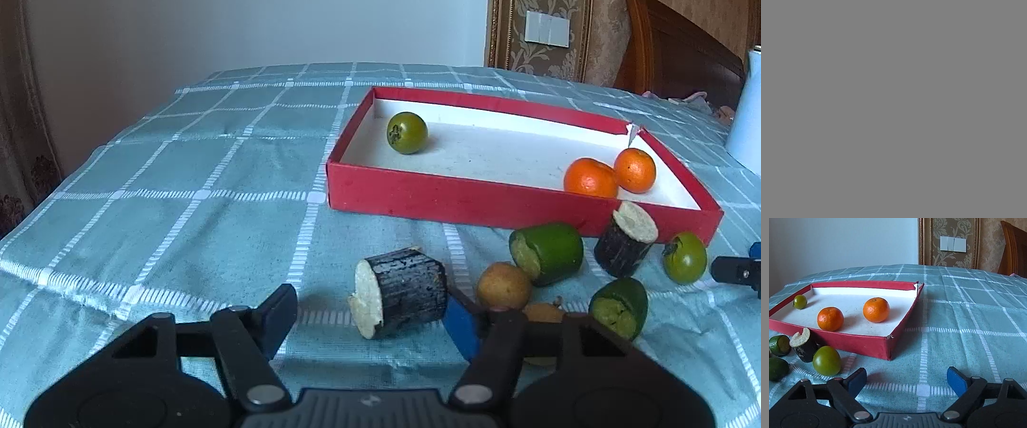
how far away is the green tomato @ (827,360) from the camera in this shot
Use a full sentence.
The depth of the green tomato @ (827,360) is 14.9 cm.

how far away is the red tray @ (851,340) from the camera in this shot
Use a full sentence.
The depth of the red tray @ (851,340) is 17.5 cm.

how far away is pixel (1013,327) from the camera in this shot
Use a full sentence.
The depth of pixel (1013,327) is 22.2 cm.

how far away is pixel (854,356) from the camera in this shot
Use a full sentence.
The depth of pixel (854,356) is 18.8 cm.

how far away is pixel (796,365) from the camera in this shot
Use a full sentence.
The depth of pixel (796,365) is 17.2 cm.

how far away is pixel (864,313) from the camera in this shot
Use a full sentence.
The depth of pixel (864,313) is 24.3 cm.

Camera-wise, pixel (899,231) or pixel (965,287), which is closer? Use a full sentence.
Weighing pixel (899,231) against pixel (965,287) for camera distance, the nearer is pixel (965,287).

